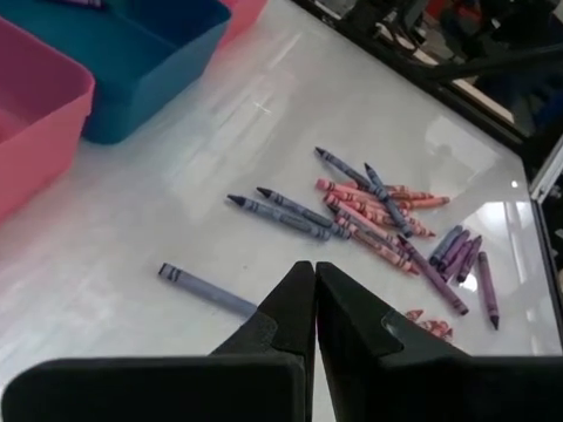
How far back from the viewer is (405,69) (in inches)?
25.79

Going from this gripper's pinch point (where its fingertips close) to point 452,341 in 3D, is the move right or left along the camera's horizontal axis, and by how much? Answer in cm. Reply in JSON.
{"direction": "right", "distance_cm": 13.9}

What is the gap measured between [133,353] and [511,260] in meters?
0.433

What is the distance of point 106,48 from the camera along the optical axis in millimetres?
361

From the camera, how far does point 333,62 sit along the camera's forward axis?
0.578 metres

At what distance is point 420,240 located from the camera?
39.3 cm

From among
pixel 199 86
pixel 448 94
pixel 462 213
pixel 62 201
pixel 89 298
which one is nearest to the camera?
pixel 89 298

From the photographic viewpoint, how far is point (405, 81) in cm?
65.9

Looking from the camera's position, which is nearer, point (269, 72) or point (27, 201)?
point (27, 201)

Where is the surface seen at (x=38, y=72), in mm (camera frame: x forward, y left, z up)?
(240, 155, 89)

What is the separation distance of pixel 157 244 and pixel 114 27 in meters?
0.261

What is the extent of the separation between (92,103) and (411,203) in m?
0.318

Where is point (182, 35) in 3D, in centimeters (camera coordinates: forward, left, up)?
(40.2, 10.5, 18.6)

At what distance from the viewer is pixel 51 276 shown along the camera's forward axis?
0.216 metres

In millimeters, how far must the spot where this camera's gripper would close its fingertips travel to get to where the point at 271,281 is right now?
183

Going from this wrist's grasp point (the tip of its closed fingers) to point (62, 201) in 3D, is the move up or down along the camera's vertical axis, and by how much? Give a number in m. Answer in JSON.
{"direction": "up", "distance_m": 0.027}

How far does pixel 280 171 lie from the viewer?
1.210ft

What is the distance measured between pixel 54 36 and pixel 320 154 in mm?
272

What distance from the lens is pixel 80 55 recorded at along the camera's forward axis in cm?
33.8

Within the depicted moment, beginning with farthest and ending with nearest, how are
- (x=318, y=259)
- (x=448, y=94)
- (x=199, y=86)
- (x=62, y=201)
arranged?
(x=448, y=94) → (x=199, y=86) → (x=318, y=259) → (x=62, y=201)

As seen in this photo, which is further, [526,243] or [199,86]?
[526,243]

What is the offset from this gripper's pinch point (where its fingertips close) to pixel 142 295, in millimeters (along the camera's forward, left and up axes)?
(125, 96, -33)

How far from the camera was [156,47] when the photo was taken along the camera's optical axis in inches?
15.74

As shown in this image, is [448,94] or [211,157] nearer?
[211,157]

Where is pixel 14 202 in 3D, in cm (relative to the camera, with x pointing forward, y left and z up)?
(22.2, 15.8, 0.5)

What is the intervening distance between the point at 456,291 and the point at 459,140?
322mm

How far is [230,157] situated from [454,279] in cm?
25.1
